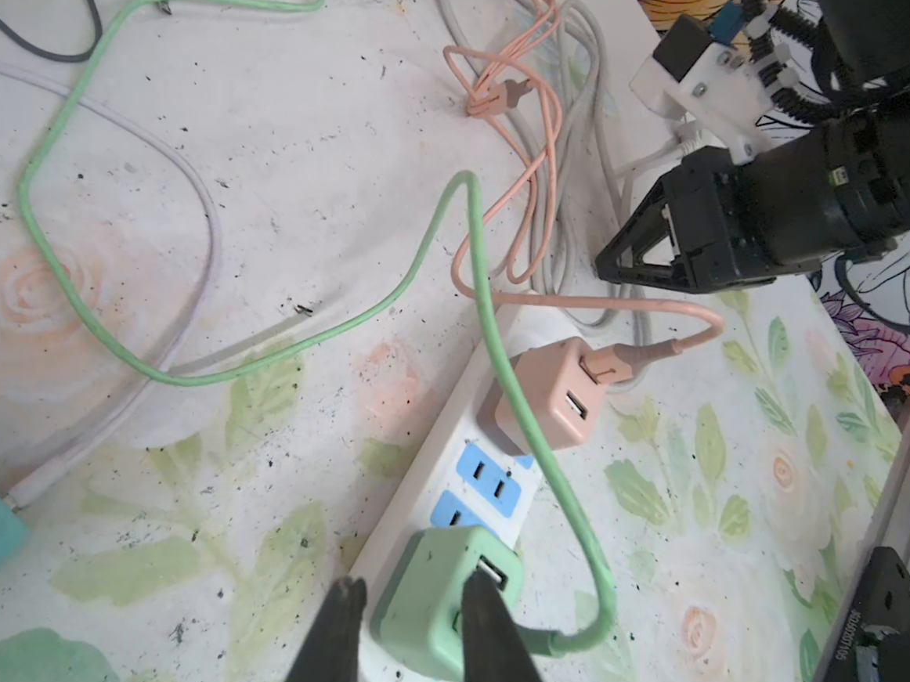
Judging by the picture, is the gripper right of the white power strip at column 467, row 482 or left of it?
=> left
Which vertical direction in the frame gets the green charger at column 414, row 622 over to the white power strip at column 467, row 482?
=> up
